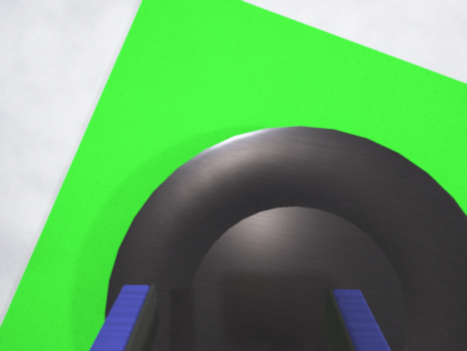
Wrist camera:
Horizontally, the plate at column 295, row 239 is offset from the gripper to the right.
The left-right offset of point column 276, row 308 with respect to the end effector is 2.5 centimeters to the right.
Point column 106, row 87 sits 19.2 centimeters from the gripper's fingertips.
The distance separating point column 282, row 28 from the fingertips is 19.8 centimeters.
